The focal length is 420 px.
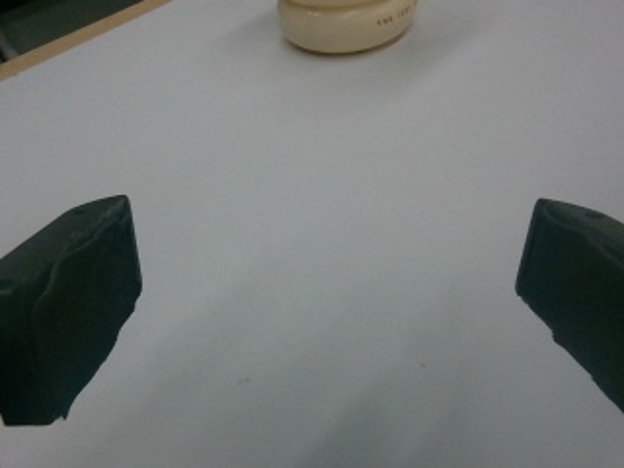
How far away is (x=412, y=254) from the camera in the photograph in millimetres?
181

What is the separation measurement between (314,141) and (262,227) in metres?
0.07

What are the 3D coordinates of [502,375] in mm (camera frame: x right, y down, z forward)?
(64, 47, 143)

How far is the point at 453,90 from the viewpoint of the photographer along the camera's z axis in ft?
0.86

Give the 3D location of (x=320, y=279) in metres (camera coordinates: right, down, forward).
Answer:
(0.004, 0.019, 0.177)

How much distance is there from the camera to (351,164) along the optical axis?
8.83 inches

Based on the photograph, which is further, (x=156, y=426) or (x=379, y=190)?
(x=379, y=190)

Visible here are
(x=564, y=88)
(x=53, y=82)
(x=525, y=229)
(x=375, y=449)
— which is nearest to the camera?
(x=375, y=449)

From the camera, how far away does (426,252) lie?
0.18 meters

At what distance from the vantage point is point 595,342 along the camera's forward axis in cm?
7.7

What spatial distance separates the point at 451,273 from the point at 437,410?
0.06m

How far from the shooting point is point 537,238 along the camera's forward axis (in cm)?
8.8

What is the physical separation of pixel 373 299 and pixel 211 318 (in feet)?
0.21

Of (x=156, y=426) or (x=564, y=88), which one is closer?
(x=156, y=426)

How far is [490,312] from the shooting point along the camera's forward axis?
0.522 feet

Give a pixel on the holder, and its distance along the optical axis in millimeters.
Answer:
[350, 22], 281 millimeters

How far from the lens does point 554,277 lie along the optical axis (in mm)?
85

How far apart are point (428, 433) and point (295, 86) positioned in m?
0.23
